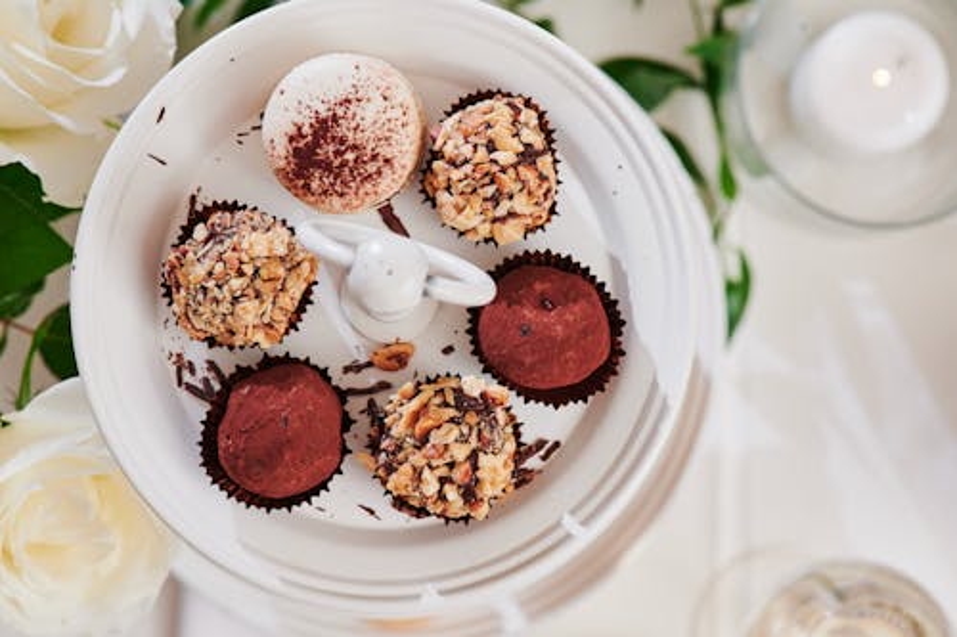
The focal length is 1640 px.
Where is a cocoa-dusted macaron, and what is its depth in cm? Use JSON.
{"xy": [343, 132], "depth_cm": 42.7}
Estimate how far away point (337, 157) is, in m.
0.426
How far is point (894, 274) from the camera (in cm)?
50.0
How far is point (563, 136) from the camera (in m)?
0.445
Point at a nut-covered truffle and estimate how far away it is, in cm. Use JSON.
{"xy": [238, 278], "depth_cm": 41.8}
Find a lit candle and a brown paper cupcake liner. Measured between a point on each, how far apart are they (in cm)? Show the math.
Lit candle: at (869, 85), depth ~ 47.5 cm
Brown paper cupcake liner: at (422, 509), depth ~ 43.6 cm
Difference in the image plane ~ 17.4 cm
Depth difference = 47.5 - 43.6 = 3.9 cm
Distance = sqrt(difference in the image plane**2 + depth difference**2) = sqrt(17.4**2 + 3.9**2) = 17.8 cm
